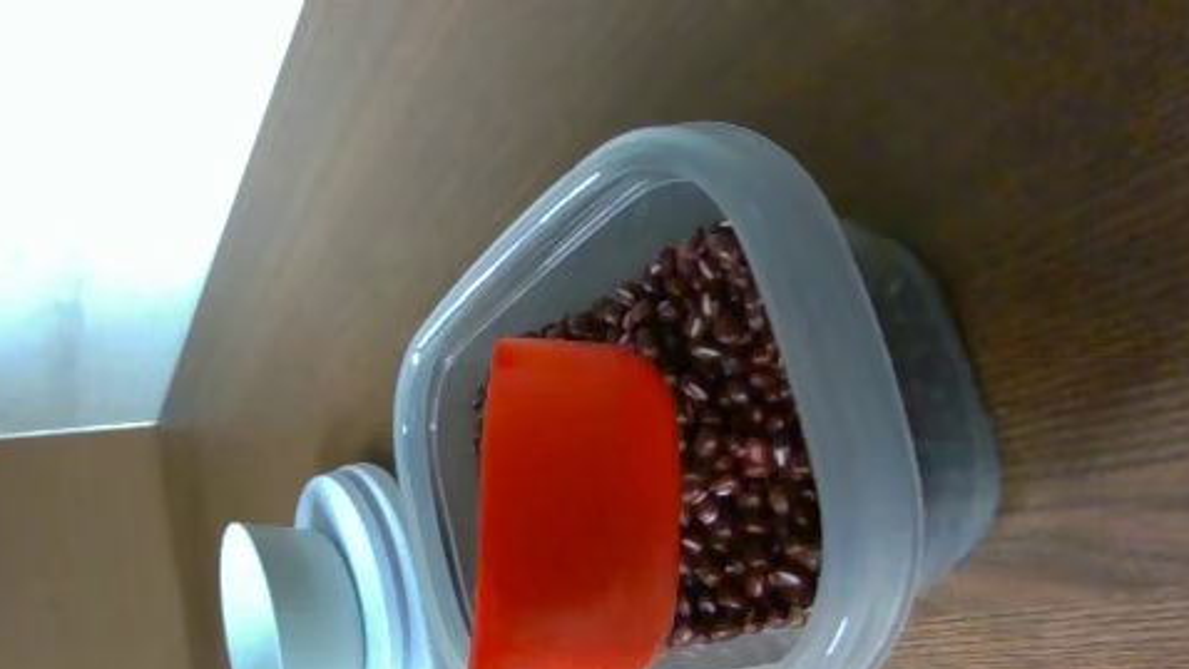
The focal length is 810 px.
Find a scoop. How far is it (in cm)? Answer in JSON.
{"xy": [578, 580], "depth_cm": 9.3}
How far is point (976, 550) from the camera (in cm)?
17.8
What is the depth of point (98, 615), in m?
1.12
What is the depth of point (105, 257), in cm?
75.4
